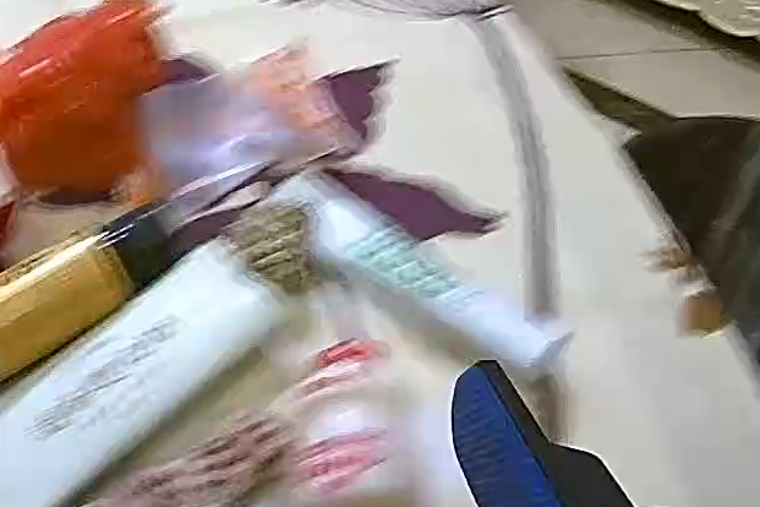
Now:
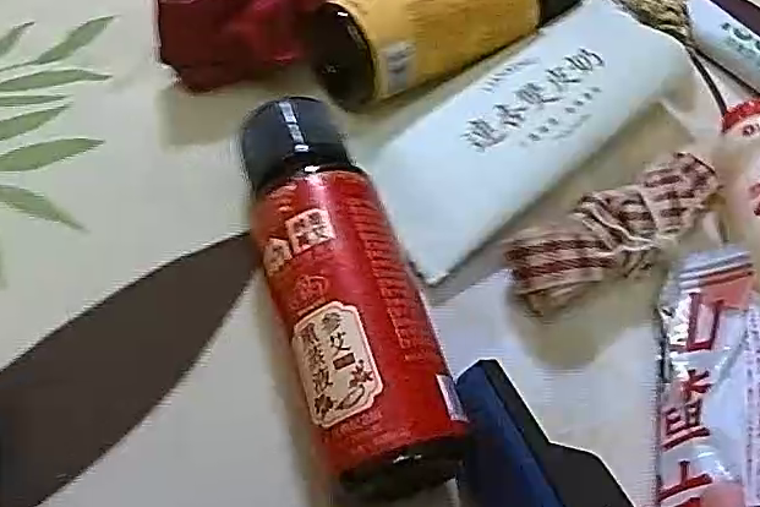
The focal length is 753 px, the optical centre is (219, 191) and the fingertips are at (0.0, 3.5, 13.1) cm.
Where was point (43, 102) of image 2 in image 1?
out of view
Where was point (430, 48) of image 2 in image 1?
[8, 347]
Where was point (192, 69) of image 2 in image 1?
out of view
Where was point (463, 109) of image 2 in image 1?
[38, 398]
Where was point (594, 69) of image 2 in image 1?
[166, 340]
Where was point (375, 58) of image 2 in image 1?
out of view
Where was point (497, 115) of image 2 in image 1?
[62, 404]
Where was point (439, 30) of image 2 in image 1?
[12, 331]
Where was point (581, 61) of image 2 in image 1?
[158, 333]
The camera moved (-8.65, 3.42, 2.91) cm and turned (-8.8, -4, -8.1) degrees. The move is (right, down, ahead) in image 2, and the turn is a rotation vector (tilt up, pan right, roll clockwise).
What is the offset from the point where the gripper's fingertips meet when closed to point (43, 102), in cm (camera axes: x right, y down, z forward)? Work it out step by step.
In image 1: out of view, so can't triangulate
Depth ≈ 16.4 cm
Right of the camera = (x - centre x) × depth / focal length = (43 - 219) × 16.4 / 753 = -3.8 cm
Down from the camera = (y - centre y) × depth / focal length = (102 - 191) × 16.4 / 753 = -1.9 cm
Offset = (right, down, depth) - fingertips = (-3.8, -1.9, 16.4) - (0.0, 3.5, 13.1) = (-3.8, -5.4, 3.3) cm
Between the fingers? no
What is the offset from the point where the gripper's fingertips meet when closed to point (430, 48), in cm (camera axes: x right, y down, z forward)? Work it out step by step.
In image 1: (8, 347)
Lens distortion: small
Corrected for the turn = (8, 347) rotated by (8.8, 4, 8.1) degrees = (56, 202)
Parallax in x = 56 - 430 = -374 px
Pixels from centre = 56 - 219 = -163 px
Depth = (focal length × move right - pixels from centre × move ahead) / parallax = (753 × (-8.65) - (-163) × 2.91) / (-374) = (-6513.45 - (-474.33)) / (-374) = -6039.12 / (-374) = 16.1 cm
Right of the camera ≈ 4.7 cm
Down from the camera ≈ -3.2 cm
Offset = (right, down, depth) - fingertips = (4.7, -3.2, 16.1) - (0.0, 3.5, 13.1) = (4.7, -6.7, 3.0) cm
Between the fingers? no
